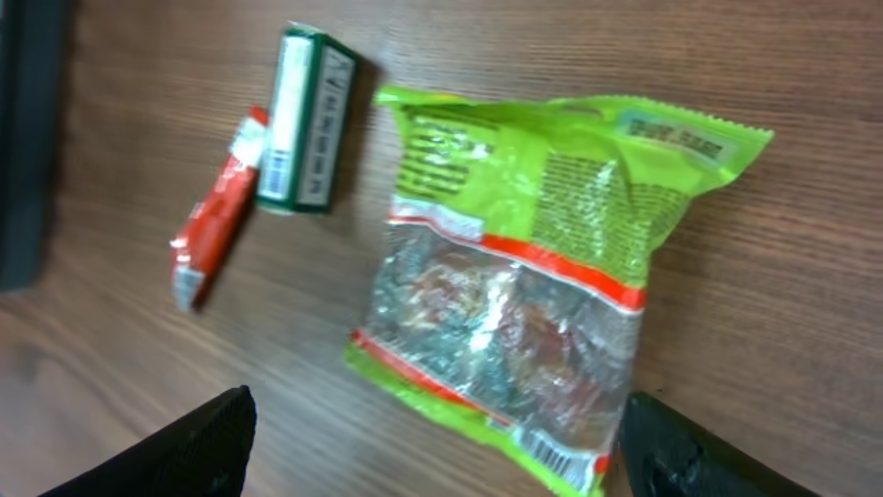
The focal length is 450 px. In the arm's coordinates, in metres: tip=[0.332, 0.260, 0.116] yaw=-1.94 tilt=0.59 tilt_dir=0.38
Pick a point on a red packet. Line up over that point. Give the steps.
Red packet: pixel (200, 243)
Where the gripper would land: (535, 332)
Offset right in the picture ≈ -0.220 m
Offset up in the picture ≈ 0.035 m
Picture right, in the arm's axes = (cos(yaw), sin(yaw)) = (cos(-1.94), sin(-1.94)) = (-0.361, -0.933)
Picture up, in the arm's axes = (-sin(yaw), cos(yaw)) = (0.933, -0.361)
Move = offset right · picture right + offset up · picture up = -0.220 · (-0.361, -0.933) + 0.035 · (0.933, -0.361) = (0.112, 0.193) m
Target = tip + move = (0.332, 0.260) + (0.112, 0.193) = (0.444, 0.453) m
Length of the move = √(0.112² + 0.193²) = 0.223 m
Lined up before the move (within 0.02 m)? 0.223 ≥ 0.02, so no
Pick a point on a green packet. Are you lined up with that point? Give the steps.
Green packet: pixel (547, 188)
Where the gripper would land: (535, 332)
Offset right in the picture ≈ 0.007 m
Offset up in the picture ≈ 0.057 m
Picture right, in the arm's axes = (cos(yaw), sin(yaw)) = (cos(-1.94), sin(-1.94)) = (-0.361, -0.933)
Picture up, in the arm's axes = (-sin(yaw), cos(yaw)) = (0.933, -0.361)
Move = offset right · picture right + offset up · picture up = 0.007 · (-0.361, -0.933) + 0.057 · (0.933, -0.361) = (0.051, -0.027) m
Target = tip + move = (0.332, 0.260) + (0.051, -0.027) = (0.383, 0.233) m
Length of the move = √(0.051² + (-0.027)²) = 0.058 m
Lined up (within 0.02 m)? 0.058 ≥ 0.02, so no
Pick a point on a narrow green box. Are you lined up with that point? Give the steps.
Narrow green box: pixel (318, 66)
Where the gripper would land: (535, 332)
Offset right in the picture ≈ -0.111 m
Offset up in the picture ≈ 0.125 m
Picture right, in the arm's axes = (cos(yaw), sin(yaw)) = (cos(-1.94), sin(-1.94)) = (-0.361, -0.933)
Picture up, in the arm's axes = (-sin(yaw), cos(yaw)) = (0.933, -0.361)
Move = offset right · picture right + offset up · picture up = -0.111 · (-0.361, -0.933) + 0.125 · (0.933, -0.361) = (0.157, 0.058) m
Target = tip + move = (0.332, 0.260) + (0.157, 0.058) = (0.489, 0.318) m
Length of the move = √(0.157² + 0.058²) = 0.167 m
Lined up (within 0.02 m)? 0.167 ≥ 0.02, so no
